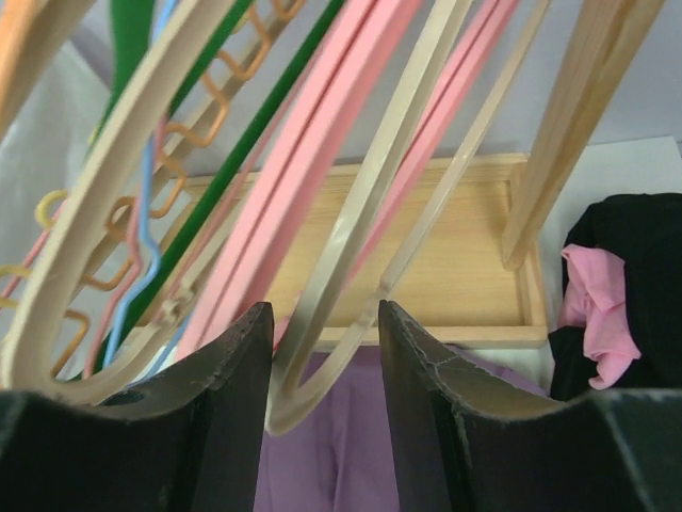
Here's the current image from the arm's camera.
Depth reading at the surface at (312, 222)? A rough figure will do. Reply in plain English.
I'd say 65 centimetres.
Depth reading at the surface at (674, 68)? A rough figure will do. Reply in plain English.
I'd say 50 centimetres.
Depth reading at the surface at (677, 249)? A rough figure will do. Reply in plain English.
I'd say 43 centimetres.
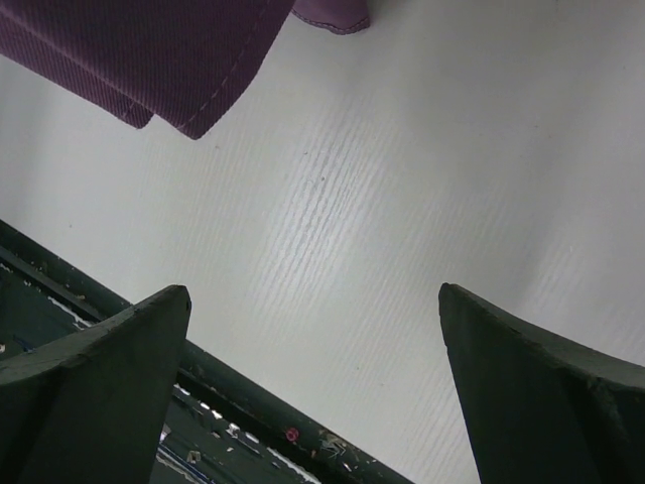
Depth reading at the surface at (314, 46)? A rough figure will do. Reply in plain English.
I'd say 28 centimetres.
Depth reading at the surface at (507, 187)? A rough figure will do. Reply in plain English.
I'd say 25 centimetres.
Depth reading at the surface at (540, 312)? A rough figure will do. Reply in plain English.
I'd say 25 centimetres.
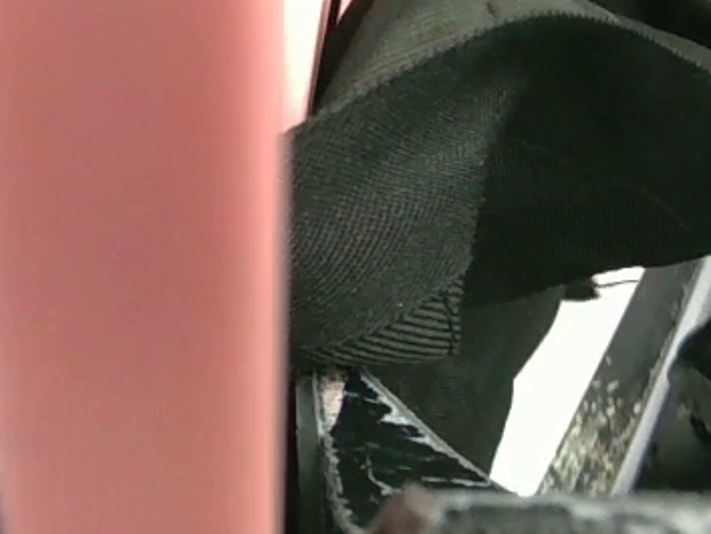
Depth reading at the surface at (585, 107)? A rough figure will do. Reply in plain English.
I'd say 15 centimetres.
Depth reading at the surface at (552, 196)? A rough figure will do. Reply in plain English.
I'd say 16 centimetres.
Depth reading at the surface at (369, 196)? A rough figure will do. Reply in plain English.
I'd say 11 centimetres.
